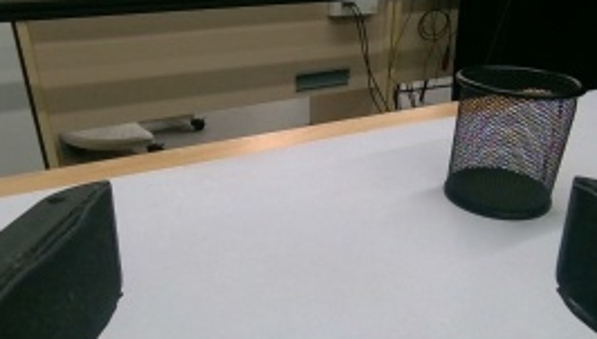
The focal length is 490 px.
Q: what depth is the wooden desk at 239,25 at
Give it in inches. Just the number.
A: 58.7
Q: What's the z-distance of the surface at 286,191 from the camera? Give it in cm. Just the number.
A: 41.0
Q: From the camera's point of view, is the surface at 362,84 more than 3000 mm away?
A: no
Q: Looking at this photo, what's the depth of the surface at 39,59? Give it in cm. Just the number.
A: 129.3
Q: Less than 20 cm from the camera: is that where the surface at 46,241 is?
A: yes
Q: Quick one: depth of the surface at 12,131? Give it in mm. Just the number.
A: 1291
